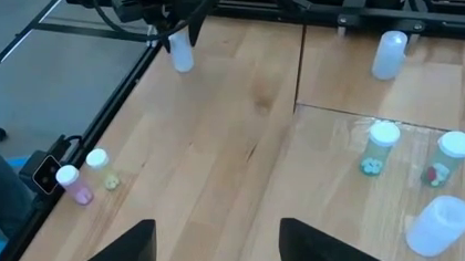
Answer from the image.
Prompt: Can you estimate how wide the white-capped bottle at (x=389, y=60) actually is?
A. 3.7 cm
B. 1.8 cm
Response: A

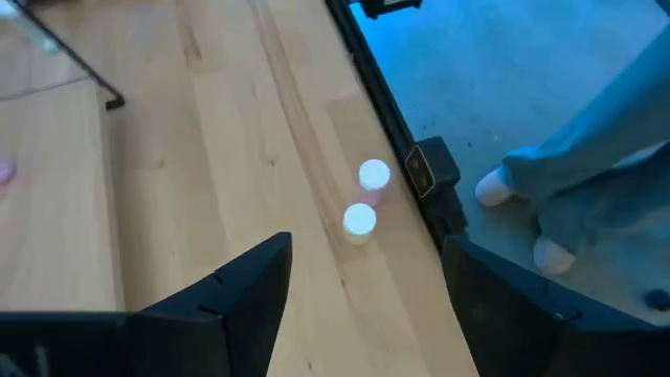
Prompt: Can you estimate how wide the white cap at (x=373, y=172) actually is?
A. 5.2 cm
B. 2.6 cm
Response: B

